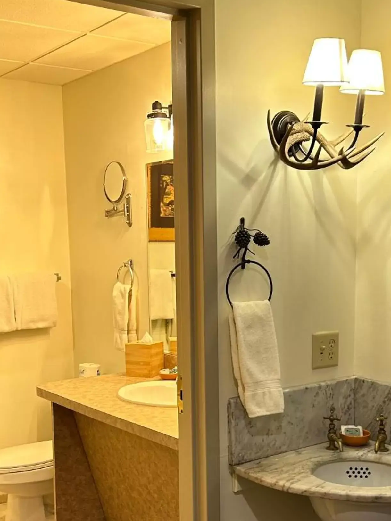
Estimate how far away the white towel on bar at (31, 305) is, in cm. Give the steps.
Opposite edges: (34, 273), (34, 329)
Actual span ≈ 31.9 cm
Span in pixels = 329 - 273 = 56 px
Focal length ≈ 720 px
Depth = focal length * actual span / span in pixels = 720 * 31.9 / 56 = 410.1 cm
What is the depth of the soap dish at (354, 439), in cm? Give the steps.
Opposite edges: (340, 439), (370, 436)
Actual span ≈ 9.8 cm
Span in pixels = sqrt((370 - 340)^2 + (439 - 436)^2) = 30 px
Depth = focal length * actual span / span in pixels = 720 * 9.8 / 30 = 235.2 cm
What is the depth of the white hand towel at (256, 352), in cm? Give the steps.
Opposite edges: (249, 300), (262, 416)
Actual span ≈ 35.0 cm
Span in pixels = sqrt((262 - 249)^2 + (416 - 300)^2) = 117 px
Depth = focal length * actual span / span in pixels = 720 * 35.0 / 117 = 215.4 cm
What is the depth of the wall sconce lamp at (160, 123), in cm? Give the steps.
Opposite edges: (158, 100), (159, 152)
Actual span ≈ 23.2 cm
Span in pixels = sqrt((159 - 158)^2 + (152 - 100)^2) = 52 px
Depth = focal length * actual span / span in pixels = 720 * 23.2 / 52 = 321.2 cm
